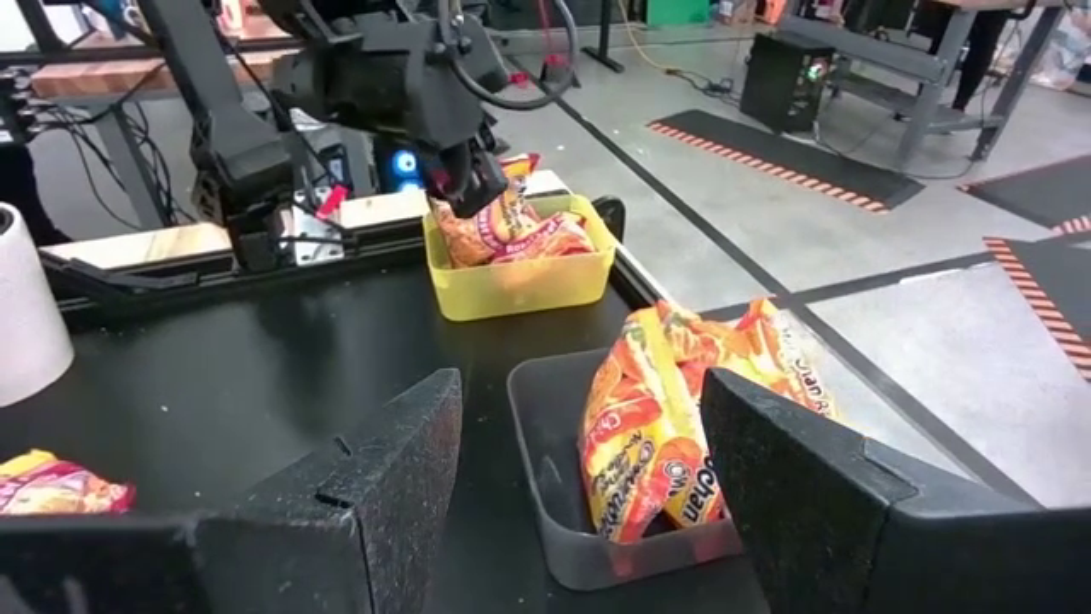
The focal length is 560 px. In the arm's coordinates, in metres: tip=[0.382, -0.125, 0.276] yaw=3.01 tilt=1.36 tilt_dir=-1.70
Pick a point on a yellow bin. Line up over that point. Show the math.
Yellow bin: at (510, 280)
Going straight down, the gripper lands: below the picture
Offset right in the picture ≈ -0.041 m
Offset up in the picture ≈ 0.370 m
Picture right, in the arm's axes = (cos(yaw), sin(yaw)) = (cos(3.01), sin(3.01)) = (-0.991, 0.131)
Picture up, in the arm's axes = (-sin(yaw), cos(yaw)) = (-0.131, -0.991)
Move = offset right × picture right + offset up × picture up = -0.041 × (-0.991, 0.131) + 0.370 × (-0.131, -0.991) = (-0.008, -0.372) m
Goal = tip + move = (0.382, -0.125) + (-0.008, -0.372) = (0.374, -0.497) m
Length of the move = √((-0.008)² + (-0.372)²) = 0.372 m
Lined up before moving (within 0.02 m)? 0.372 ≥ 0.02, so no
